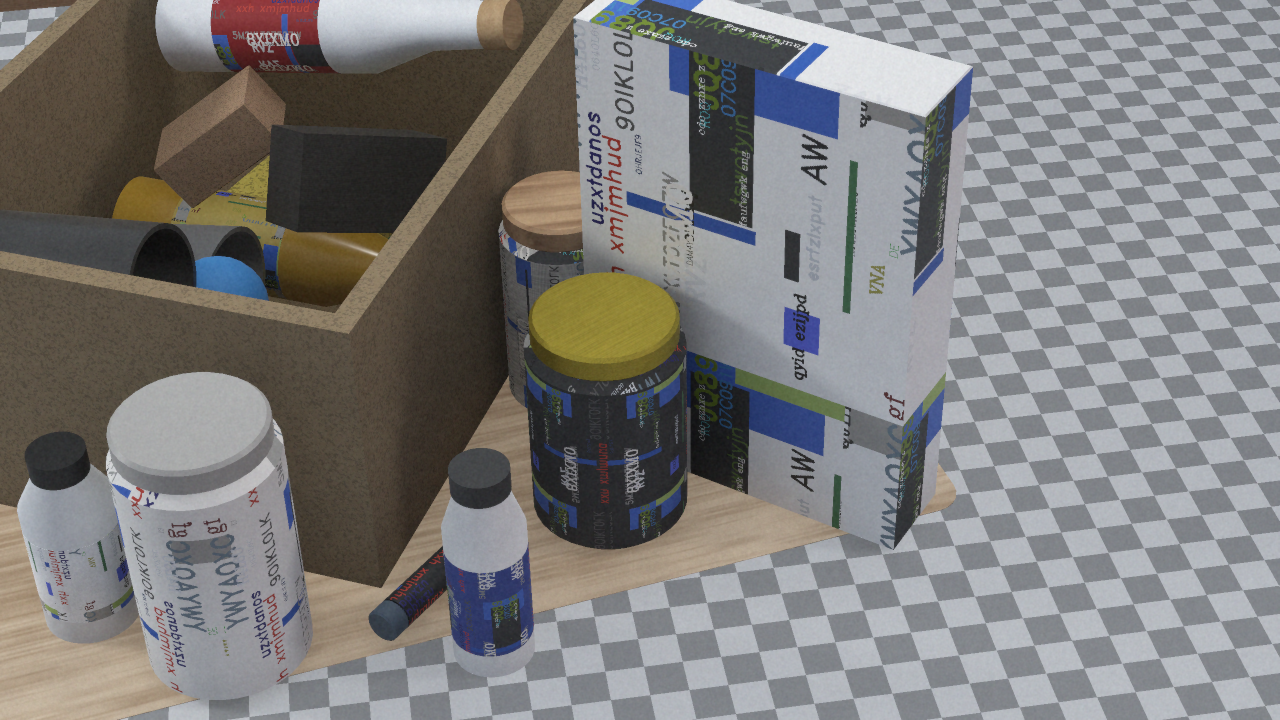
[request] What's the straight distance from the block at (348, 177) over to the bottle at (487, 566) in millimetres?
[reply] 317
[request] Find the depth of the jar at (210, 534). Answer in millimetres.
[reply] 997
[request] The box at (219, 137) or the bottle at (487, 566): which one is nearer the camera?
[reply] bottle
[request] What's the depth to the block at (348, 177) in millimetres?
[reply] 1253
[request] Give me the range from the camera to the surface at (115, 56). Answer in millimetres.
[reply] 1332
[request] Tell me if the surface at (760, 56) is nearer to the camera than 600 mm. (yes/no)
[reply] No.
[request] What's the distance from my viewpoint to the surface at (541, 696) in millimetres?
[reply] 1070
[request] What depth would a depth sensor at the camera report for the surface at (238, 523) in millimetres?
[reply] 1001
